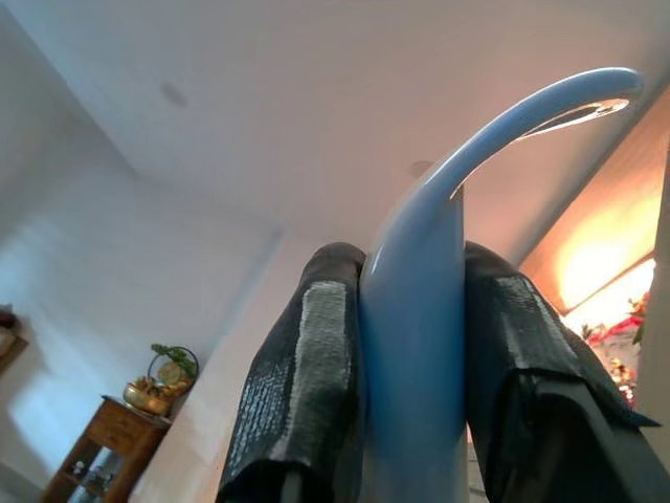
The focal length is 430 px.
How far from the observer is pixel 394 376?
0.073 meters

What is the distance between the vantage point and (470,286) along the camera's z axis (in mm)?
77

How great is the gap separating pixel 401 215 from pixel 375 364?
2.6 cm

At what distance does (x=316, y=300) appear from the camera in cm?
7.0

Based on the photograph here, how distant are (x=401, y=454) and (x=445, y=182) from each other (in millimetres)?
48

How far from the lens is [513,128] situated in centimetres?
7.2

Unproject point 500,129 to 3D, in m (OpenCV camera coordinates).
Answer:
(0.028, -0.020, 0.073)

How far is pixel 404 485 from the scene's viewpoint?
74mm

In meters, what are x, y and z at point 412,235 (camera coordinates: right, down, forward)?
(0.013, -0.002, 0.073)

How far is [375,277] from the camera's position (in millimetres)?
74

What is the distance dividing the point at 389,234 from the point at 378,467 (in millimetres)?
41

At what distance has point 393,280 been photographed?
2.90 inches

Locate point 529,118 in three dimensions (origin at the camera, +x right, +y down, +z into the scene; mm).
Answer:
(32, -21, 70)

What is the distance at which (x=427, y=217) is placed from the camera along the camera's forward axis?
0.239 feet

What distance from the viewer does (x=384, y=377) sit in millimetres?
73

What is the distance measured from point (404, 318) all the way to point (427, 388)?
0.013 m
